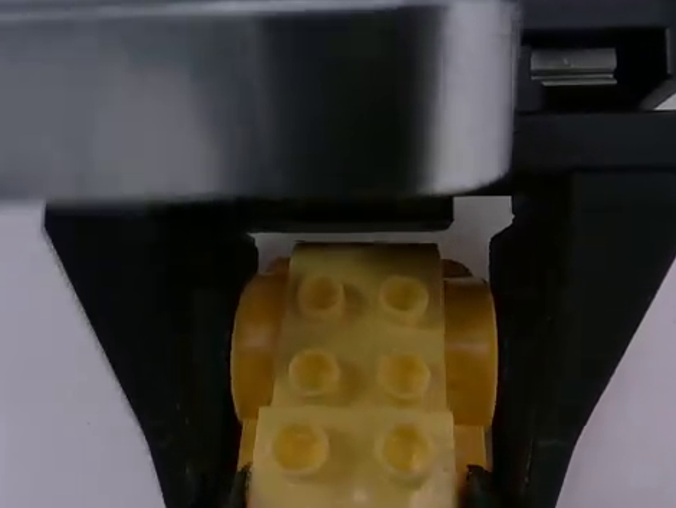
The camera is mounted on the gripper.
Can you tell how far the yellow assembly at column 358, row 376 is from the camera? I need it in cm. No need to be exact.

The estimated depth of the yellow assembly at column 358, row 376 from the camera is 10 cm.

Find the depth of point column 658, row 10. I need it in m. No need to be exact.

Point column 658, row 10 is at a depth of 0.09 m.

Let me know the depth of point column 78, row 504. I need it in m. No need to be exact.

In this image, the depth of point column 78, row 504 is roughly 0.13 m.

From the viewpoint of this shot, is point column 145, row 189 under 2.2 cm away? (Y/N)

N

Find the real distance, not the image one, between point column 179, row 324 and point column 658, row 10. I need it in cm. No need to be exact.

Measured point to point, point column 179, row 324 and point column 658, row 10 are 9 cm apart.

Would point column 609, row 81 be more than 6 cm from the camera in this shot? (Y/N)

Y

